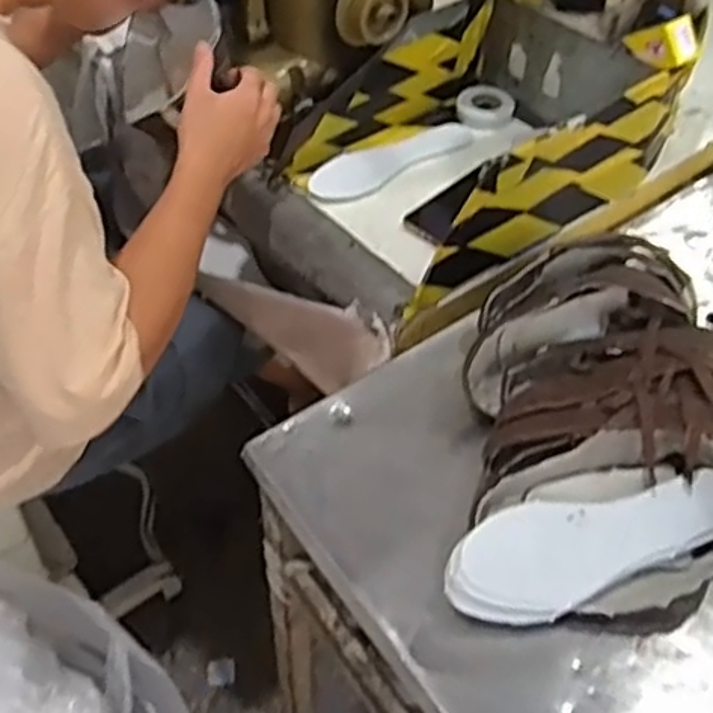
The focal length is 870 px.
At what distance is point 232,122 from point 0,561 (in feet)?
2.219

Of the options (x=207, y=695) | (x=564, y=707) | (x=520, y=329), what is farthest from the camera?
(x=207, y=695)

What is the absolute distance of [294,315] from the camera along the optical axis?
0.960 meters

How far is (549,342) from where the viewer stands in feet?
2.656

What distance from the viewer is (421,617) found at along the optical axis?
730 millimetres

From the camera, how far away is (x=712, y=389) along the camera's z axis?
730mm

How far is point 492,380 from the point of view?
828 millimetres

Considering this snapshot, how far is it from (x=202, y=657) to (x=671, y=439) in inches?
39.45

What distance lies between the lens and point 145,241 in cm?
82.0

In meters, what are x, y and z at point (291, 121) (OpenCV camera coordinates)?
(-0.075, -0.271, 0.970)

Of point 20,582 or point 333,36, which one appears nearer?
point 333,36

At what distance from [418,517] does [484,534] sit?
0.077 m

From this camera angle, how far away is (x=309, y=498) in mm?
768

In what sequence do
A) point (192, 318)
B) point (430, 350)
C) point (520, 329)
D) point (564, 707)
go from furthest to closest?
point (192, 318), point (430, 350), point (520, 329), point (564, 707)

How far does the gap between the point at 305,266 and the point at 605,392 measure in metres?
0.358

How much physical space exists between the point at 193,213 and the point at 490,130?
434 mm

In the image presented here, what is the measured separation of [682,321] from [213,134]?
1.608 ft

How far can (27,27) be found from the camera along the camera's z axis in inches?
37.63

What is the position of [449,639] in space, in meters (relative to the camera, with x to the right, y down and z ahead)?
(0.072, 0.213, 0.728)

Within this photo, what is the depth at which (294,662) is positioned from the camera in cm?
114.2

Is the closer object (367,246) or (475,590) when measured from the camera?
(475,590)

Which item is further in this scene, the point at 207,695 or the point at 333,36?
the point at 207,695

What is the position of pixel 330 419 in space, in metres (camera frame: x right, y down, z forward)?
(-0.024, 0.055, 0.845)
